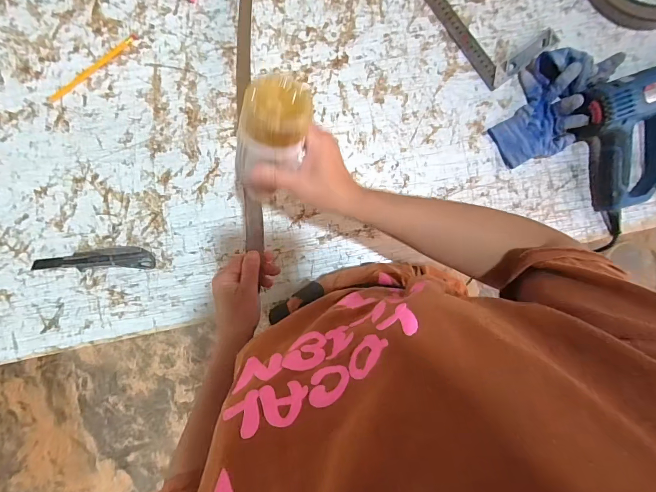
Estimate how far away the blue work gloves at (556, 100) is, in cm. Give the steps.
Opposite edges: (577, 50), (510, 169)
Real size across the line of sight ≈ 21.1 cm
Size in the image = √((577 - 510)² + (169 - 50)²) = 137 px
Focal length ≈ 350 px
Depth = focal length · real size / size in the image = 350 · 21.1 / 137 = 53.9 cm
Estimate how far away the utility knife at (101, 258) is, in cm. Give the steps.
Opposite edges: (35, 260), (155, 259)
Real size across the line of sight ≈ 18.4 cm
Size in the image = √((155 - 35)² + (260 - 259)²) = 120 px
Depth = focal length · real size / size in the image = 350 · 18.4 / 120 = 53.7 cm
